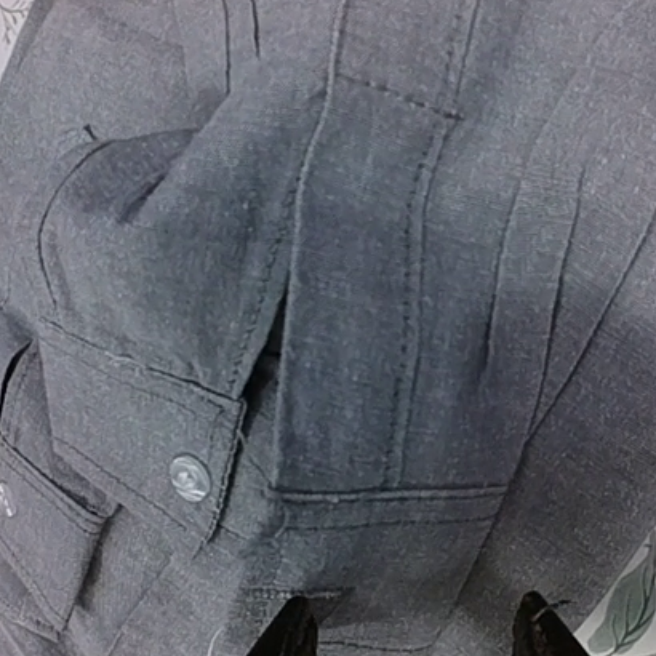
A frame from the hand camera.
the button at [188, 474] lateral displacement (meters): left: 0.05
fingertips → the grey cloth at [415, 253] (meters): 0.07
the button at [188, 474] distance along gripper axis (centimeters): 3
